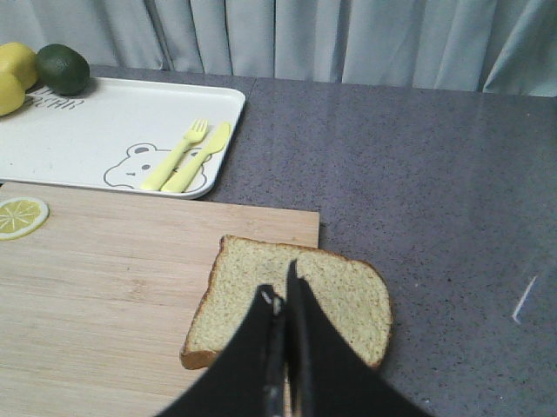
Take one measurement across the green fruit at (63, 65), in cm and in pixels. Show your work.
Actual span ≈ 6.1 cm
Opposite edges: (48, 86), (74, 51)
Span in pixels = √((74 − 48)² + (86 − 51)²) = 44 px
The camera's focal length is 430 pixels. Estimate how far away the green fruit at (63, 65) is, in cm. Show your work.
Depth = focal length × actual span ÷ span in pixels = 430 × 6.1 ÷ 44 = 59.6 cm
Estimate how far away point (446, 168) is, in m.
0.53
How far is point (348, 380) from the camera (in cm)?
7.0
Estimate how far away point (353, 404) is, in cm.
6.3
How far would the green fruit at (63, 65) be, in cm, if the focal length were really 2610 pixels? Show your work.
Depth = focal length × actual span ÷ span in pixels = 2610 × 6.1 ÷ 44 = 361.8 cm
